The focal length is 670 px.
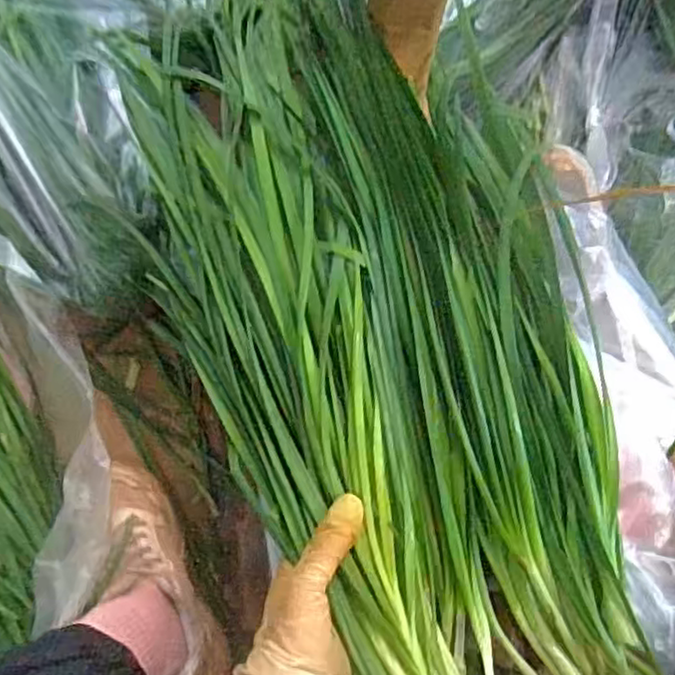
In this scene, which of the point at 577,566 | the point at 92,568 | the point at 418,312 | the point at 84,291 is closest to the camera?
the point at 577,566

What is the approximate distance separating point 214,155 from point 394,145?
131mm

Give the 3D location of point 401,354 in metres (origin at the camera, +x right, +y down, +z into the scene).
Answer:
(0.045, 0.013, 0.469)

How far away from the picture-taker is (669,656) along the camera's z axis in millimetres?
398

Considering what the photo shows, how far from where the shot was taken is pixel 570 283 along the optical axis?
486 millimetres

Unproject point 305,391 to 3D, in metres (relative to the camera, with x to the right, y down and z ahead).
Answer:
(-0.020, 0.036, 0.438)

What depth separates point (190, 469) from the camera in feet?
2.272

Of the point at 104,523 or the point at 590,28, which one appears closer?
the point at 104,523

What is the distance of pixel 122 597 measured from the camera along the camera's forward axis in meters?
0.547

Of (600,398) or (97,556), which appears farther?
(97,556)

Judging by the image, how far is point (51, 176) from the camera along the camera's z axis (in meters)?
0.604

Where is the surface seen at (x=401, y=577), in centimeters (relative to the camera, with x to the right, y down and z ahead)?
(3.8, 14.2, 38.2)

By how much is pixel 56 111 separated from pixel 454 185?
338 mm

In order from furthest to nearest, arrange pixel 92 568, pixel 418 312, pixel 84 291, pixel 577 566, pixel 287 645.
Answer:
pixel 84 291 → pixel 92 568 → pixel 418 312 → pixel 577 566 → pixel 287 645

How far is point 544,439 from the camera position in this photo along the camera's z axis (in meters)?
0.442

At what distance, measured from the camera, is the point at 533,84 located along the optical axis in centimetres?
68.5

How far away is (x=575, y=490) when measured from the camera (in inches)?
16.98

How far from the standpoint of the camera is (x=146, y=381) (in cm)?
71.6

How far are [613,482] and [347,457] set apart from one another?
179mm

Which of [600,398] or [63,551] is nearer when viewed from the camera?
[600,398]

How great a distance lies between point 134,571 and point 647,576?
1.337ft

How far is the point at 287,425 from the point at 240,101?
0.239 meters

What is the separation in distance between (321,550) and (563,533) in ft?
0.553
